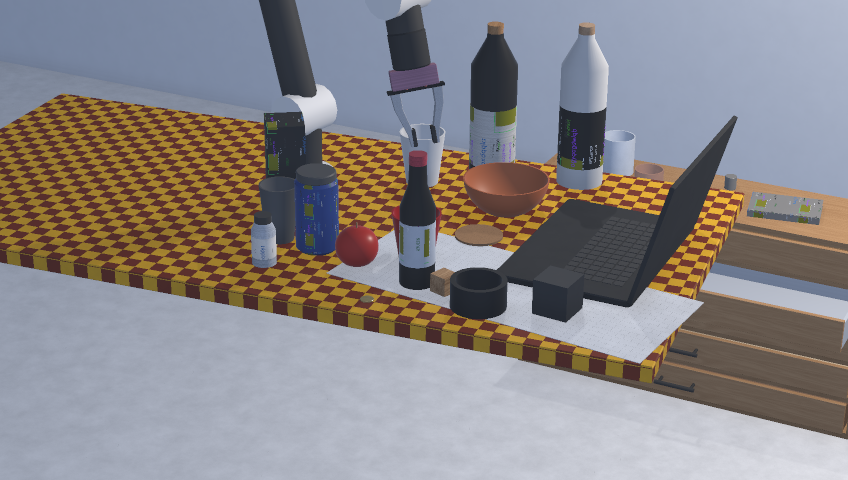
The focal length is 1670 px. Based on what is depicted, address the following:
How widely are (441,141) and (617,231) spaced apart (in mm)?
396

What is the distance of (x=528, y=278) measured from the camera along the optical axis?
2.78m

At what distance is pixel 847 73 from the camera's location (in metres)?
5.12

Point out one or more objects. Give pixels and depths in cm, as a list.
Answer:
- laptop (619,236): 293.5 cm
- bottle (417,227): 271.7 cm

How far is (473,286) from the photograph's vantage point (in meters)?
2.74

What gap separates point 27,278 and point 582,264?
2492 mm

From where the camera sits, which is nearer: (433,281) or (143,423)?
(433,281)

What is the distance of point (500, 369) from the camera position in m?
4.40

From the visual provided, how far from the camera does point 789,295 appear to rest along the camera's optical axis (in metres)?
4.09

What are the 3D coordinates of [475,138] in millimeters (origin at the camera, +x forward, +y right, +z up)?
(3136, 97, 191)

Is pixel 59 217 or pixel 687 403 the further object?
pixel 687 403

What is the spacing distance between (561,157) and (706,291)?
919 millimetres

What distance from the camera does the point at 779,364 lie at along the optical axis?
13.404 ft

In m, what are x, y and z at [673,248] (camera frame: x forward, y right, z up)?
(2.873, 0.430, -0.015)

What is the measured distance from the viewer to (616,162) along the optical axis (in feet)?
13.92

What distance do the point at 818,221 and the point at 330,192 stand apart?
159.8 centimetres

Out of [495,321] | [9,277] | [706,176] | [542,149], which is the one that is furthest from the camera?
[542,149]

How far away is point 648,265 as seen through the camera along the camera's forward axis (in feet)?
8.83
